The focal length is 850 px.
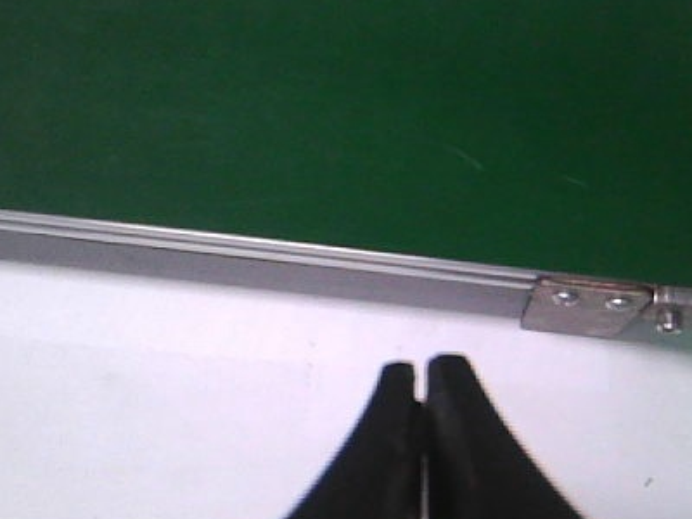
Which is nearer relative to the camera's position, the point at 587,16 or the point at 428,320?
the point at 587,16

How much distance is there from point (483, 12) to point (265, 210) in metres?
0.095

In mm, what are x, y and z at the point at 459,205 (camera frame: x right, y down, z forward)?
(34, -16, 254)

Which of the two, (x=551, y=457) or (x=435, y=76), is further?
(x=551, y=457)

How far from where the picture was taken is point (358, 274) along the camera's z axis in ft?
0.852

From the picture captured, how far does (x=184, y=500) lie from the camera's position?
1.000 ft

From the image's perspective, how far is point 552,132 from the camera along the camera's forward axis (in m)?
0.257

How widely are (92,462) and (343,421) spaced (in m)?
0.087

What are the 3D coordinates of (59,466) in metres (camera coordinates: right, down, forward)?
(-0.097, 0.070, 0.311)

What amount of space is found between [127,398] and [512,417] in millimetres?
136

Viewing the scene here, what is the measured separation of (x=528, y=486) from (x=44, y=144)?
0.741 feet

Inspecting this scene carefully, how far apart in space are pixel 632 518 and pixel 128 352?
185mm

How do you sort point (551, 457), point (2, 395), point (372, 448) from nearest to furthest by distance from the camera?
point (372, 448)
point (551, 457)
point (2, 395)

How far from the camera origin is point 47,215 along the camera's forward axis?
26.5cm

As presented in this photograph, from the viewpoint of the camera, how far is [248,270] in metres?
0.323

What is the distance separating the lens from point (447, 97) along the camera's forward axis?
0.264 meters

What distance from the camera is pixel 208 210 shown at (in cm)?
26.0

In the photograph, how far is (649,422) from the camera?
29.7 cm

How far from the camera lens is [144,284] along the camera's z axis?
32.6 cm

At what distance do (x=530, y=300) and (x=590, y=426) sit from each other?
0.206 ft

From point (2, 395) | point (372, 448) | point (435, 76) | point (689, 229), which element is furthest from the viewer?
point (2, 395)

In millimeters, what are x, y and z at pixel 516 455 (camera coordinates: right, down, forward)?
(17, 20, 87)
